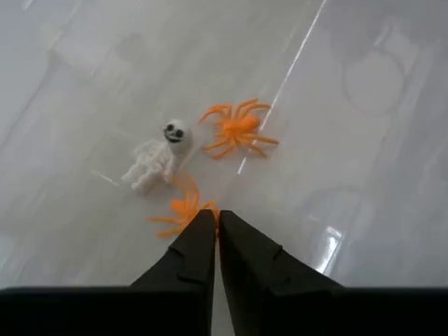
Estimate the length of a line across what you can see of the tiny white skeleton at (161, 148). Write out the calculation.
True span ≈ 3.2 cm
Edges: (139, 190), (177, 119)
Apparent span = sqrt((177 - 139)^2 + (190 - 119)^2) = 81 px
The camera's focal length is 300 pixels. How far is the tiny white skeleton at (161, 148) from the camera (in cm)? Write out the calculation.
Distance = focal length * true span / apparent span = 300 * 3.2 / 81 = 11.9 cm
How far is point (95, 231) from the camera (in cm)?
12.8
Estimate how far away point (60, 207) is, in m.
0.134
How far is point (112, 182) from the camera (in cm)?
13.3
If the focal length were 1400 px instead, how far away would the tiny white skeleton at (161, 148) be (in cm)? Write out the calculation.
Distance = focal length * true span / apparent span = 1400 * 3.2 / 81 = 55.3 cm
